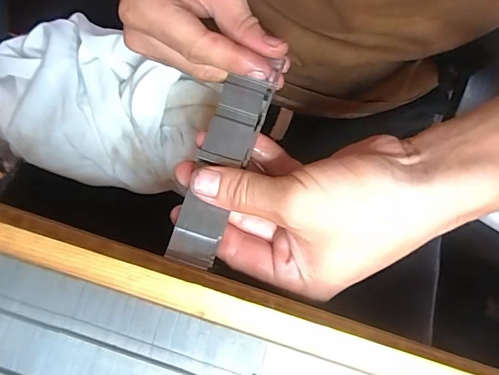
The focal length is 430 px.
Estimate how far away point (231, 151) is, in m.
0.253
